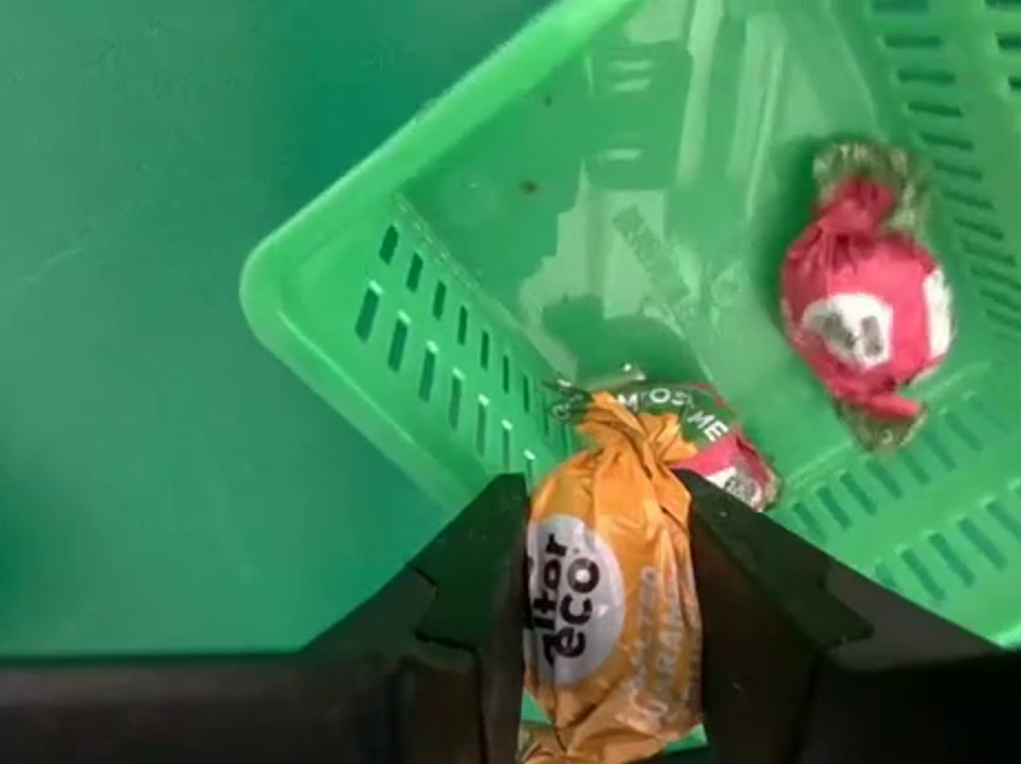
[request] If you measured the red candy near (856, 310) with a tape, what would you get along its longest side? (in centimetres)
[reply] 6.8 centimetres or so.
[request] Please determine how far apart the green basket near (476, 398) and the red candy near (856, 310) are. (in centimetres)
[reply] Roughly 7.8 centimetres.
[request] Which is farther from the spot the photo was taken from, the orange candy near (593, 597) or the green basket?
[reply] That's the green basket.
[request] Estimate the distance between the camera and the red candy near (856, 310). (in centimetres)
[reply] 14.2 centimetres from the camera.
